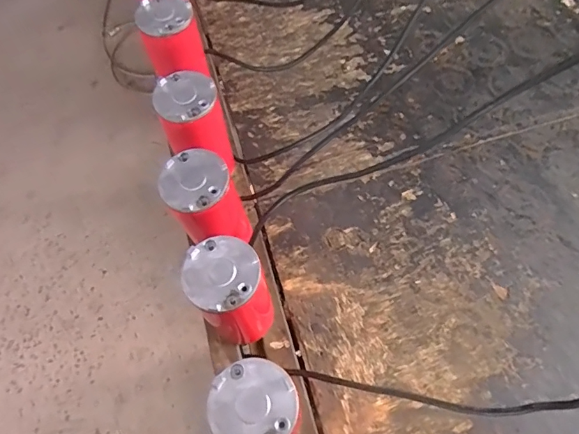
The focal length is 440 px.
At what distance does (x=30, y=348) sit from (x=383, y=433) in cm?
131.1

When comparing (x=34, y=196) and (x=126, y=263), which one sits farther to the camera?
(x=34, y=196)

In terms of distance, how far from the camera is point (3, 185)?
5.418 feet

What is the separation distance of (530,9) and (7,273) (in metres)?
1.68

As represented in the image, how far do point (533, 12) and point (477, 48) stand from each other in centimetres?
14.1

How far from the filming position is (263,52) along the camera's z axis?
0.79 m

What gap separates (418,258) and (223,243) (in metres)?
0.29

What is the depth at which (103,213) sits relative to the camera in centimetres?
156.3

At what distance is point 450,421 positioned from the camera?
508 mm

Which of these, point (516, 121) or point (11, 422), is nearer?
point (516, 121)

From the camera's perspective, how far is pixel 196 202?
0.46 metres

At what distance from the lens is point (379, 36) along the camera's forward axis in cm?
79.5

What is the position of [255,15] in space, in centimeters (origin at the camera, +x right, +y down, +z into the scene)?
(-6.5, -38.8, 85.1)

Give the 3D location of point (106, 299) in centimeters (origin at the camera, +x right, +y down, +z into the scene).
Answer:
(-60.5, 27.1, 145.6)

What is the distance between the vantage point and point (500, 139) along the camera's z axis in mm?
681

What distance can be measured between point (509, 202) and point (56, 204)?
1511 millimetres

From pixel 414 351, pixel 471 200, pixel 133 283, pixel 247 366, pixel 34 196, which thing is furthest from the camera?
pixel 34 196

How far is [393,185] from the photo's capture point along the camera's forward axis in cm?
65.6

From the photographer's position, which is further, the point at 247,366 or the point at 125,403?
the point at 125,403

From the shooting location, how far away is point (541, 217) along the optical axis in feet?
2.03

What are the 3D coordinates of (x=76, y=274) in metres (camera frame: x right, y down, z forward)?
(-0.731, 0.196, 1.516)

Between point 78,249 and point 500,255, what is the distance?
1.39 meters

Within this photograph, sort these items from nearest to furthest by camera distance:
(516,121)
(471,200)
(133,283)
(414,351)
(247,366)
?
1. (247,366)
2. (414,351)
3. (471,200)
4. (516,121)
5. (133,283)
